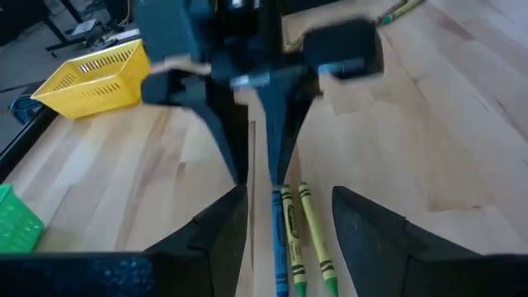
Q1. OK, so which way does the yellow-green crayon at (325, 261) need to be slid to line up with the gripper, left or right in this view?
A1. left

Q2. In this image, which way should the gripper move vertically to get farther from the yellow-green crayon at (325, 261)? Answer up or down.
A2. up

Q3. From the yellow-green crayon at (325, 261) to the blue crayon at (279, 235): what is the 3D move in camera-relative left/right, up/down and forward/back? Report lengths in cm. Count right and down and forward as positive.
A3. -3.1, -1.1, +2.1

